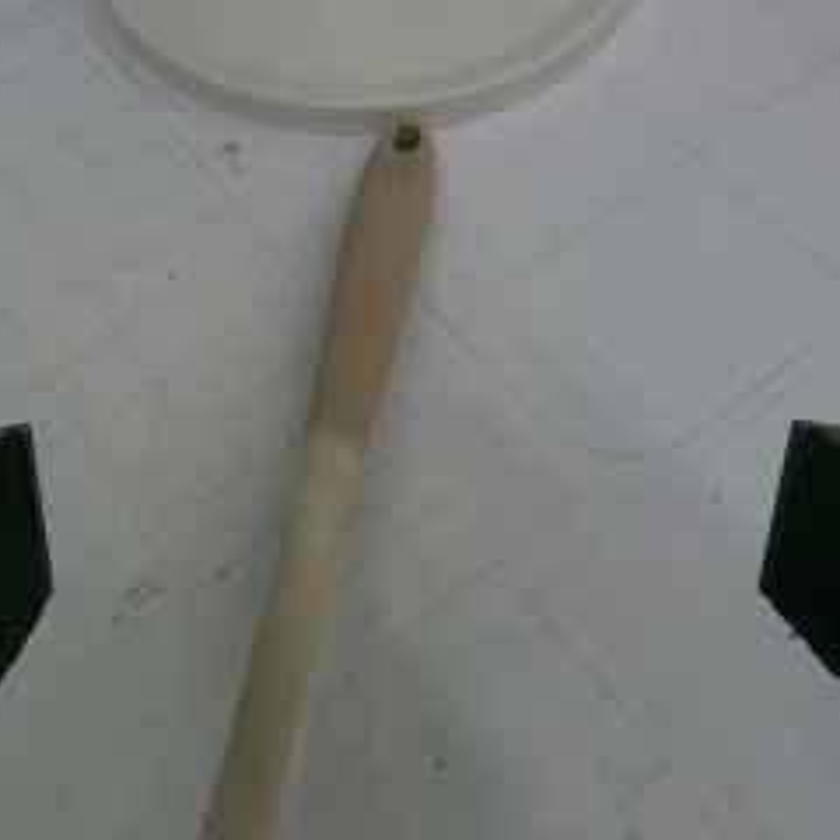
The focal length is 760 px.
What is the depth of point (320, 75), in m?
0.248
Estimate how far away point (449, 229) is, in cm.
23.3
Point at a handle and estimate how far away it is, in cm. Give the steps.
Position in the image: (334, 474)
Edge pixels: (296, 478), (357, 492)
Size in the image = sqrt((357 - 296)^2 + (492 - 478)^2) = 63 px
Physical size: about 1.7 cm
Depth = focal length * physical size / size in the image = 760 * 1.7 / 63 = 20.5 cm
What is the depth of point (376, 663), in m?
0.182
